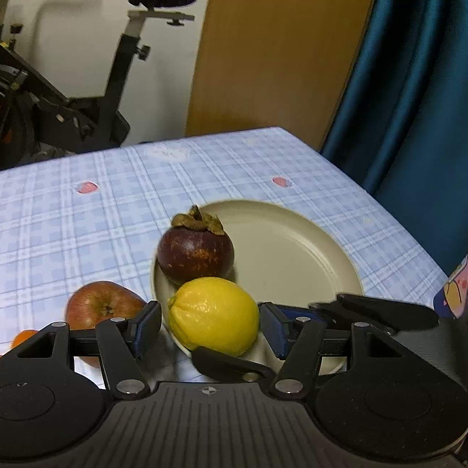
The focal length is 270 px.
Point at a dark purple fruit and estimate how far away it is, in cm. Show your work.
Position in the image: (195, 247)
Endpoints: (157, 249), (229, 238)
Size in the image = √((229 − 157)² + (249 − 238)²) = 73 px
True size ≈ 5.8 cm
Depth = focal length × true size ÷ size in the image = 270 × 5.8 ÷ 73 = 21.5 cm
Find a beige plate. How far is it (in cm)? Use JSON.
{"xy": [287, 260], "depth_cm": 27.0}
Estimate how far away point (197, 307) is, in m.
0.152
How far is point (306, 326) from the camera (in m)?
0.095
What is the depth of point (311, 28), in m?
0.370
